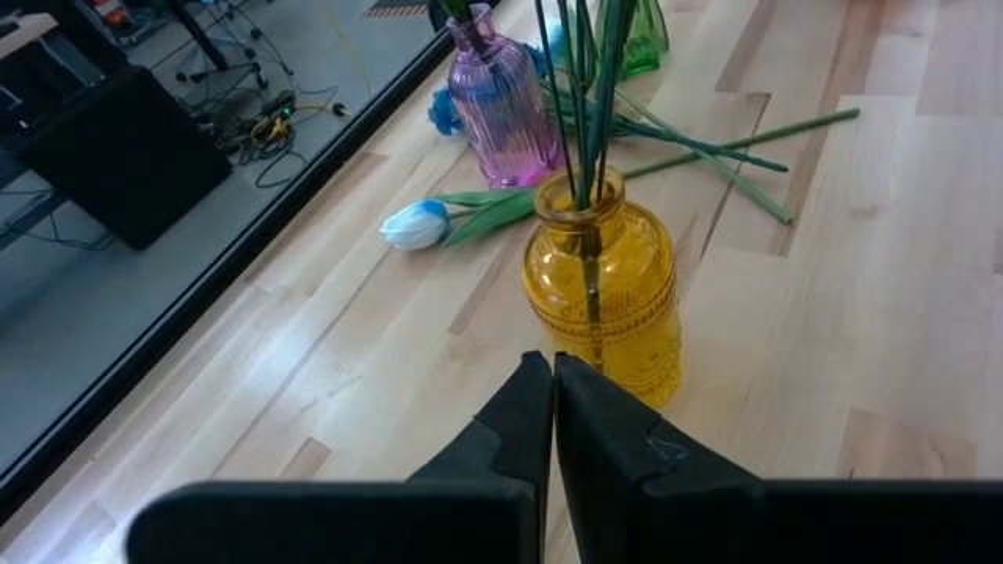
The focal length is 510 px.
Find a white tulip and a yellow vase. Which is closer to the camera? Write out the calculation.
White tulip: pixel (412, 229), depth ≈ 36.8 cm
Yellow vase: pixel (601, 248), depth ≈ 19.4 cm
Depths: 19.4 < 36.8
Answer: yellow vase
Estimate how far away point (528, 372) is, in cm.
9.5
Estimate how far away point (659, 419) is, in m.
0.075
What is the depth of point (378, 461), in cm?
28.6
